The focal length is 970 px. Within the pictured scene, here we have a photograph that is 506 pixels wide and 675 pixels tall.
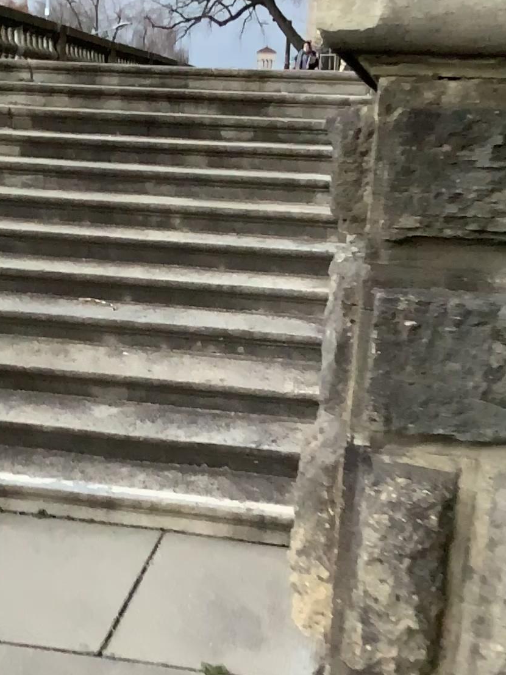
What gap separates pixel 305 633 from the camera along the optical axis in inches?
115

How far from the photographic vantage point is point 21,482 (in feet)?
12.3

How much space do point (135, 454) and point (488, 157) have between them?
2182 mm

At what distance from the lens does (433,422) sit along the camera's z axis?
2345 millimetres

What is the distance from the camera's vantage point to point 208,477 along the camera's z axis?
149 inches

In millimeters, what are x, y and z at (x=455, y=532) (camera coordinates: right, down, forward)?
(506, 487, 2425)

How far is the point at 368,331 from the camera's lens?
242 centimetres

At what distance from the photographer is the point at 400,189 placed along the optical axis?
2.27 m

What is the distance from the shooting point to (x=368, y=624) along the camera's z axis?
2.48 meters

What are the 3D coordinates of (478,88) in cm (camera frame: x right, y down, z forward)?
(50, -55, 223)

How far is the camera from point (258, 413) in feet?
13.5

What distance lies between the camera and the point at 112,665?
106 inches

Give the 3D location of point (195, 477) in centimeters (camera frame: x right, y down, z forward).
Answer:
(-23, 55, 379)
